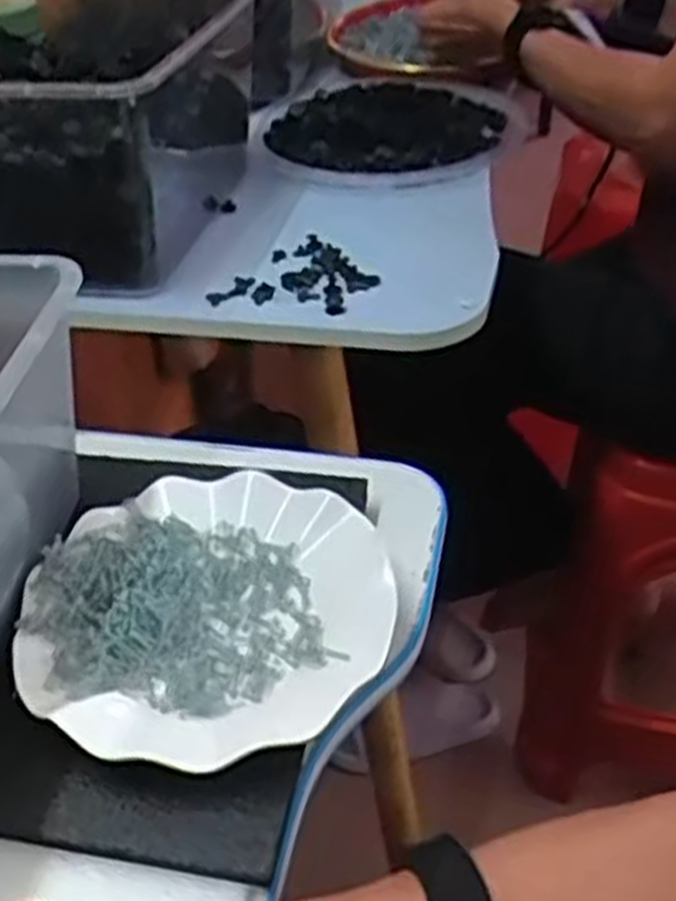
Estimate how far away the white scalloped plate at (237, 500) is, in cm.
51.1
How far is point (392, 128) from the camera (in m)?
0.87
